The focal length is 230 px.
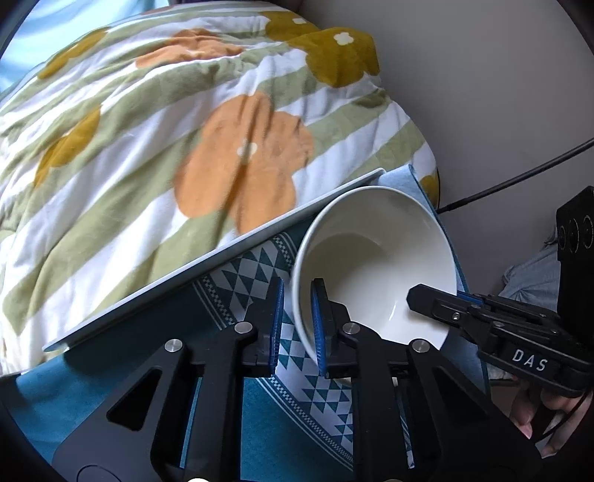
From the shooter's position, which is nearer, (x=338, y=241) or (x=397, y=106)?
(x=338, y=241)

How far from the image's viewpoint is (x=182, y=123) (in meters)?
0.328

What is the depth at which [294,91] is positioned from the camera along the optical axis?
1.411 ft

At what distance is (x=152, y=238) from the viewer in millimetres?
283

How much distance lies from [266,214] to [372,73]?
478 millimetres

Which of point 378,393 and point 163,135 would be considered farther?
point 163,135

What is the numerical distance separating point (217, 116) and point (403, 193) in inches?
14.52

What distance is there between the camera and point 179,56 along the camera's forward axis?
1.166ft

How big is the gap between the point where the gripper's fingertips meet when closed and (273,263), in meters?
0.024

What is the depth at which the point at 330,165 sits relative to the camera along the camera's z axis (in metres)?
0.414

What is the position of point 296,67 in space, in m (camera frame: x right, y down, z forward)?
(-0.004, -0.365, 0.431)

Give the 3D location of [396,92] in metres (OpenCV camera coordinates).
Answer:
(0.357, -0.486, 0.665)

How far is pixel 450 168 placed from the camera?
2.127 feet

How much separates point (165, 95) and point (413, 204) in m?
0.398

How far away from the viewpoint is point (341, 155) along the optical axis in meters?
0.431

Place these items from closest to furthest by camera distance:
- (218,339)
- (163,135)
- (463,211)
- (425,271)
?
(218,339) → (425,271) → (163,135) → (463,211)

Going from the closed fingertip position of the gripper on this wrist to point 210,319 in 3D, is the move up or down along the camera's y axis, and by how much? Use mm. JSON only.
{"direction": "down", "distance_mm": 21}

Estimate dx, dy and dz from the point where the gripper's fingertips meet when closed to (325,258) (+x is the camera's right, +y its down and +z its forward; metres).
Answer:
(0.018, -0.015, 0.016)

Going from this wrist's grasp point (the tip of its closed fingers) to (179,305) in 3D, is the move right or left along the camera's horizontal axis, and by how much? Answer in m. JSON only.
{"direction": "left", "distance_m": 0.069}

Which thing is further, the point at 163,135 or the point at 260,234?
the point at 163,135

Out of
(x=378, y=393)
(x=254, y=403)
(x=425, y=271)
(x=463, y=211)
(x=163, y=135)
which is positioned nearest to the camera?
(x=378, y=393)

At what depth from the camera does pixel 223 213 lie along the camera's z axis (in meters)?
0.329

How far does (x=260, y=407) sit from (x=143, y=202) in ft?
1.018

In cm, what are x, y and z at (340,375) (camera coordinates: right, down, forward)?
(1.5, 5.0, 6.4)

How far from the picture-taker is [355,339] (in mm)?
71

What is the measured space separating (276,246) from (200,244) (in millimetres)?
203

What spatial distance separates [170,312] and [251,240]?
0.218 feet
